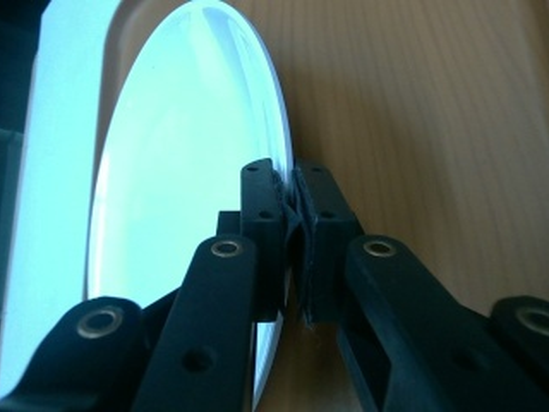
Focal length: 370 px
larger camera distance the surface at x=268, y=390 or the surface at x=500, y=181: the surface at x=268, y=390
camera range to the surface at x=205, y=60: 0.194 metres
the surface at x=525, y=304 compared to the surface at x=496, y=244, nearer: the surface at x=525, y=304
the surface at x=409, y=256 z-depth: 0.075 metres
